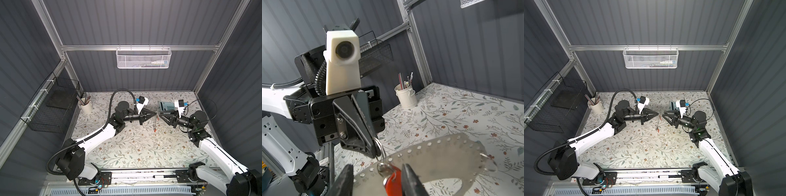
The red key at pixel (393, 187) closer than 1 centimetre to the fingertips? Reply YES or NO. NO.
